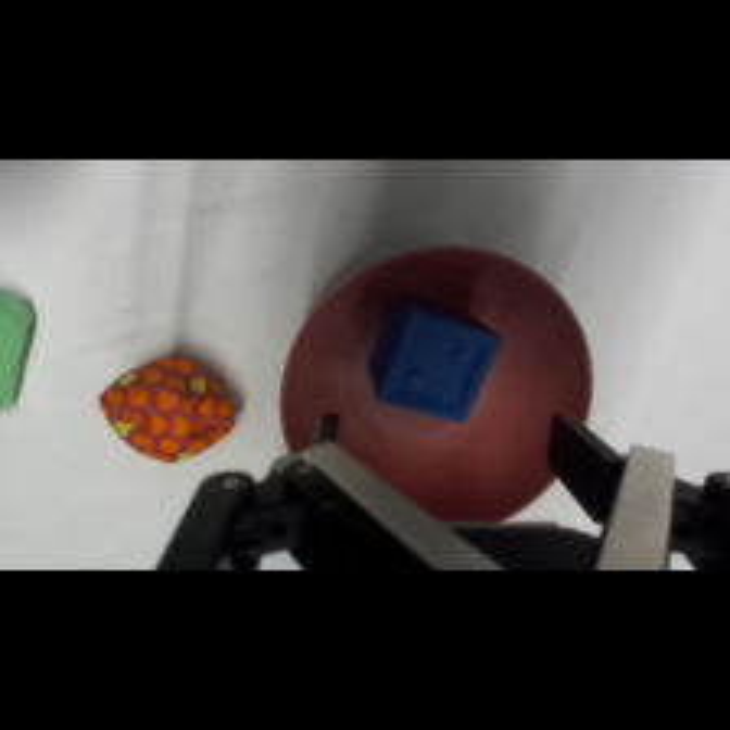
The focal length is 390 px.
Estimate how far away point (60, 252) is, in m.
0.242
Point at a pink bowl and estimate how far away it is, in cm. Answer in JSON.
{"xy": [539, 350], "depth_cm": 24.2}
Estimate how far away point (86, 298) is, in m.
0.250
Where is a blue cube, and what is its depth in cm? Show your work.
Location: (431, 363)
Opposite edges: (411, 410), (450, 313)
Size in the image = √((450 − 411)² + (410 − 313)²) = 105 px
Real size ≈ 5.9 cm
Distance from the camera = focal length × real size ÷ size in the image = 390 × 5.9 ÷ 105 = 21.9 cm
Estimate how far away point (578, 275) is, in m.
0.267
